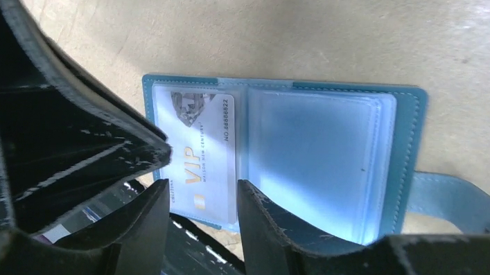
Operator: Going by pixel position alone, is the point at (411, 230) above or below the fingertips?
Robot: below
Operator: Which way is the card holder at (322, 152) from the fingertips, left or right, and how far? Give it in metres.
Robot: right by 0.060 metres
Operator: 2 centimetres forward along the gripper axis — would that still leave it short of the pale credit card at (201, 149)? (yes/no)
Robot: yes
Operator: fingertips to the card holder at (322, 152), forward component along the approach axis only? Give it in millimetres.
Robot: 14 millimetres
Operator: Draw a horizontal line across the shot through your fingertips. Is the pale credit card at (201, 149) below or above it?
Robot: above
